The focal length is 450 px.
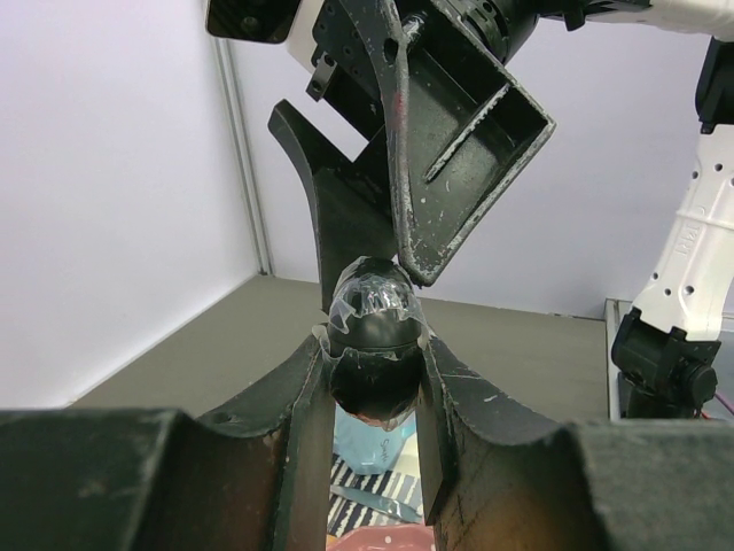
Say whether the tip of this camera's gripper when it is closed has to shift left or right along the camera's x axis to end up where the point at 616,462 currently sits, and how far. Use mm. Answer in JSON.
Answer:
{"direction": "right", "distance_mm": 17}

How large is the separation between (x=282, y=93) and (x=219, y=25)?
708 millimetres

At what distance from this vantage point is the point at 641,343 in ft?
1.48

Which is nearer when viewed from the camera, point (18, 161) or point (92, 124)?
point (18, 161)

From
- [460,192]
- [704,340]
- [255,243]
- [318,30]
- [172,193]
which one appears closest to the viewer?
[460,192]

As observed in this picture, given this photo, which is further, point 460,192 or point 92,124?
point 92,124

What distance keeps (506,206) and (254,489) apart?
791mm

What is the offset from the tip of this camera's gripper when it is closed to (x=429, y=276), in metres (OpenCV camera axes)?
(0.018, -0.019, 0.001)

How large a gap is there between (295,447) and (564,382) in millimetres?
615

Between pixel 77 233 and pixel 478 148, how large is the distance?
0.70m

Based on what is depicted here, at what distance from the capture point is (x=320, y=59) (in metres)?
0.23

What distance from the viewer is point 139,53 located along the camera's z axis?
2.372 ft

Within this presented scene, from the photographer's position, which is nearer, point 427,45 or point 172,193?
point 427,45

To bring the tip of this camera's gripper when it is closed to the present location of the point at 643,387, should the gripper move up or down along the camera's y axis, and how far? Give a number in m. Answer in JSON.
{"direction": "down", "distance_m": 0.098}

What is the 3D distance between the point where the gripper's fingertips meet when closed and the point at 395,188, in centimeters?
5.0

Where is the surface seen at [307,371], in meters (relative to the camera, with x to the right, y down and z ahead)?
(-0.015, 0.021, 0.101)

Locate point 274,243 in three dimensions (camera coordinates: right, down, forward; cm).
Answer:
(-22.8, -7.5, 104.3)

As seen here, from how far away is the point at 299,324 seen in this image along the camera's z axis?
811 mm

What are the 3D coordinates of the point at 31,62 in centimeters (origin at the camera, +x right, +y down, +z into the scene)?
(-45.1, -28.2, 58.6)

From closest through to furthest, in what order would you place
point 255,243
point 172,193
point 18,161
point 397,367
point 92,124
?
point 397,367
point 18,161
point 92,124
point 172,193
point 255,243

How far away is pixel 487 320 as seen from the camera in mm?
765

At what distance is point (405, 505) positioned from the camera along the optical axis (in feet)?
1.49

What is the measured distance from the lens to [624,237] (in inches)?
28.92

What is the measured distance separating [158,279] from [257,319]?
191 millimetres

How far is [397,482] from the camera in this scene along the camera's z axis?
48.1 cm

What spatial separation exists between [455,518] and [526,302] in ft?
2.75

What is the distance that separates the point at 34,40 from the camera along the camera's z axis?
0.59 m
